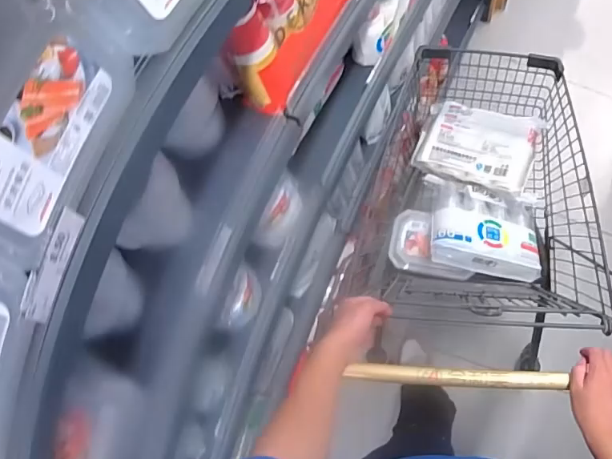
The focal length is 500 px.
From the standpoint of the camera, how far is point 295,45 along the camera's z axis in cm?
75.3

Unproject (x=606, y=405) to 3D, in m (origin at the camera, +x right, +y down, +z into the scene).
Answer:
(0.394, 0.243, 0.547)

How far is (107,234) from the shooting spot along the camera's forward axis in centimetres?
46.8

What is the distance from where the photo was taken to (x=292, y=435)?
50.9 cm

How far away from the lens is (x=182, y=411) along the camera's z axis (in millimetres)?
869

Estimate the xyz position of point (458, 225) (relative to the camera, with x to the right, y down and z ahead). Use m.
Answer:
(0.352, -0.011, 1.107)

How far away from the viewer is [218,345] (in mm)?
902

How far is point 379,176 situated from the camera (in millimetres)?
1451

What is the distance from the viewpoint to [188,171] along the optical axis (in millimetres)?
760

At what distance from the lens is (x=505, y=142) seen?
119.1 cm

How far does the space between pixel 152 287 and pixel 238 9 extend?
43.5 centimetres

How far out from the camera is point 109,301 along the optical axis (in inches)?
24.90

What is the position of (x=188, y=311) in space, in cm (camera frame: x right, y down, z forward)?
(-20.4, 13.2, 81.4)
